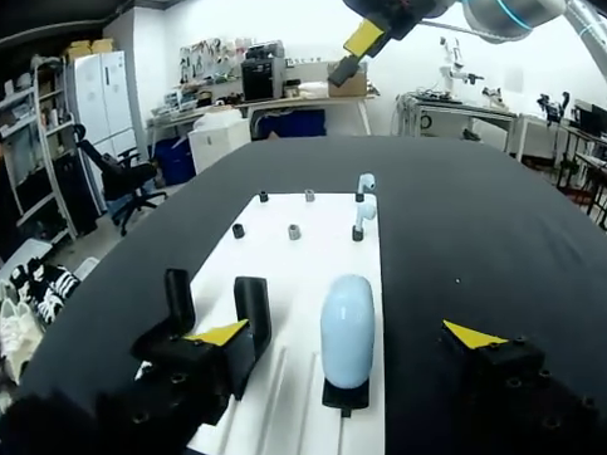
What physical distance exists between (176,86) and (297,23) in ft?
6.17

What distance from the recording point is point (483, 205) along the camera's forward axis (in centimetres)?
29.0

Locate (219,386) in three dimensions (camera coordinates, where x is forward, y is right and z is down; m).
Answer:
(0.076, -0.031, 0.053)

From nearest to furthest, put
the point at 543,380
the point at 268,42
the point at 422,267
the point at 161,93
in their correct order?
the point at 543,380 < the point at 422,267 < the point at 268,42 < the point at 161,93

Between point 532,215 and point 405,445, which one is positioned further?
point 532,215

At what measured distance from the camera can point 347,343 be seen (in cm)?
10.1

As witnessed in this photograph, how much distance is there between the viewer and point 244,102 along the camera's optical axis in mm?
2629

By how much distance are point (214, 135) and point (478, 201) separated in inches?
84.97

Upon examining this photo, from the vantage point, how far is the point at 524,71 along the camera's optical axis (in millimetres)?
1931

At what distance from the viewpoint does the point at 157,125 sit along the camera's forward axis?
111.97 inches

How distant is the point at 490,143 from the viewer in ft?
7.16

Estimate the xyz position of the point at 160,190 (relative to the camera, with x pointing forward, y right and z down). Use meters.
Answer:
(2.833, -1.735, -0.431)

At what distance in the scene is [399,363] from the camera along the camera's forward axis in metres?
0.14

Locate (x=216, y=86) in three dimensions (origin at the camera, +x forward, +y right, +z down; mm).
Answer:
(2975, -1195, -1802)

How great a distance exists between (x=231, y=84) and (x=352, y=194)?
3284 mm

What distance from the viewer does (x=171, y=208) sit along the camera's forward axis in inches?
15.22

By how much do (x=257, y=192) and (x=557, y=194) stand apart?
0.51 metres

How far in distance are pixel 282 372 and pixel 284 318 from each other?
0.04 m

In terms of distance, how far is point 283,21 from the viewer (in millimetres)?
2447

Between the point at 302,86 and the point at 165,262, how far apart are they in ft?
8.29

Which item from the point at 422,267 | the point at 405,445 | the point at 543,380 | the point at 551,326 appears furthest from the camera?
the point at 422,267

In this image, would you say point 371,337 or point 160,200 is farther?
point 160,200

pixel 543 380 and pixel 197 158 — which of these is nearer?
pixel 543 380
